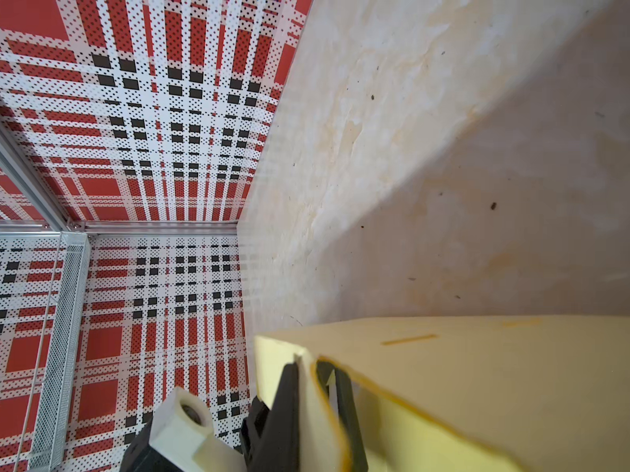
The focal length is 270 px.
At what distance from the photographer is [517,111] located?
0.438ft

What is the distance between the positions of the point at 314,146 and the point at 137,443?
0.981ft

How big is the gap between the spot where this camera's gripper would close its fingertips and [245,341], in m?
0.729

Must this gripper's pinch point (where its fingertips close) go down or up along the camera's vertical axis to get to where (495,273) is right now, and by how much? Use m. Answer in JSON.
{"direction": "up", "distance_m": 0.031}

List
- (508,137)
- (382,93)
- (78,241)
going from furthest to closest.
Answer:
1. (78,241)
2. (382,93)
3. (508,137)

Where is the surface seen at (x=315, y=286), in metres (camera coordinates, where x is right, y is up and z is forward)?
(-0.001, -0.057, 0.327)

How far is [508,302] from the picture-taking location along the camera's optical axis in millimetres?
139

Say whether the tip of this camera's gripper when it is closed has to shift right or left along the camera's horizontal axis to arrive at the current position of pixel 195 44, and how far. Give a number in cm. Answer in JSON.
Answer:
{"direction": "left", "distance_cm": 17.9}

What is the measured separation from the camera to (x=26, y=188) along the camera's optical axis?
1.611 ft

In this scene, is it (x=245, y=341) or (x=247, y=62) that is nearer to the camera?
(x=247, y=62)

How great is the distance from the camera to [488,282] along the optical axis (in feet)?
0.481

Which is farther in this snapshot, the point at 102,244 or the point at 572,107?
the point at 102,244

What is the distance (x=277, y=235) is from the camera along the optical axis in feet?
1.503

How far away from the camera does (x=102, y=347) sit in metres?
0.616

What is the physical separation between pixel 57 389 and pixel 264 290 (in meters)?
0.486

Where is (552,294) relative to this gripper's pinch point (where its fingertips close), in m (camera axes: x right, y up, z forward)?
(0.110, 0.025, 0.028)

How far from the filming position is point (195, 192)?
696mm

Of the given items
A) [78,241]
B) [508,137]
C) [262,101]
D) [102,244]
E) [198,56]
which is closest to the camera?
[508,137]

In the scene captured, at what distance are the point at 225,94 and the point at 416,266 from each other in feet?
1.515

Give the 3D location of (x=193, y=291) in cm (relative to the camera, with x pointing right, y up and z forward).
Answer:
(-35.7, -15.0, 75.2)

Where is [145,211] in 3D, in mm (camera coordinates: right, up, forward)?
(-475, 66, 703)

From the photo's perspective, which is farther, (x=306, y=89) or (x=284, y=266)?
(x=284, y=266)

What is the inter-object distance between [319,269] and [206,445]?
19.1 centimetres

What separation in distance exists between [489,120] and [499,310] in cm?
9.2

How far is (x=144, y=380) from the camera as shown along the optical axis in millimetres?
628

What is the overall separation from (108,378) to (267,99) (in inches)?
27.50

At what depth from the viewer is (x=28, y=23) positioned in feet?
1.019
